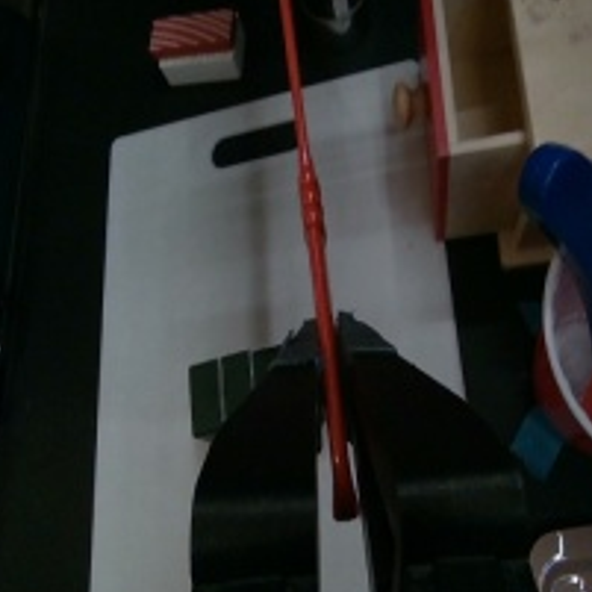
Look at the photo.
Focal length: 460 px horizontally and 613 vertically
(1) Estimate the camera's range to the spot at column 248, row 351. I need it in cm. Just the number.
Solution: 27.5
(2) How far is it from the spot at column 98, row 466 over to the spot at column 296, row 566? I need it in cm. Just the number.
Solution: 27.4
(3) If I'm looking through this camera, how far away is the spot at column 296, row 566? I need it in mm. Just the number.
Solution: 70
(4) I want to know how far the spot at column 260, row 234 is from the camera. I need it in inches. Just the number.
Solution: 12.0
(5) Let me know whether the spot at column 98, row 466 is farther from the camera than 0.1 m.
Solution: yes
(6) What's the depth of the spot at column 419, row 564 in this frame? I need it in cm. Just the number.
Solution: 7.0
